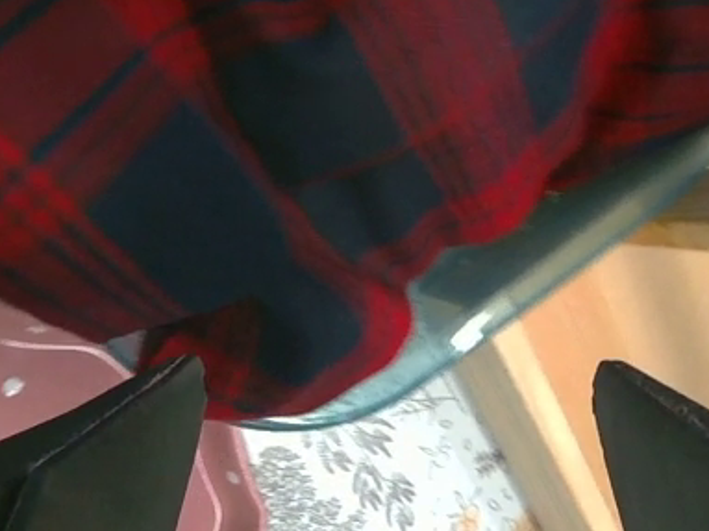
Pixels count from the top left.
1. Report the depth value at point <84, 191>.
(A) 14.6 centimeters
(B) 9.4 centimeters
A
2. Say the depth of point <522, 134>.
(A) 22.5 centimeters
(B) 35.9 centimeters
A
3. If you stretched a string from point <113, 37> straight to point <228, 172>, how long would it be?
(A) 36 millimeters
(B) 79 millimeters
A
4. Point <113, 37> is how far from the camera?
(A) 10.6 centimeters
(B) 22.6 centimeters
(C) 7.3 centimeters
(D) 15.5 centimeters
D
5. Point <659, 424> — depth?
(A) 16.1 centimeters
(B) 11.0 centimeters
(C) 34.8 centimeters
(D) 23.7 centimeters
B
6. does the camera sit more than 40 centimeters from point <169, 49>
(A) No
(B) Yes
A
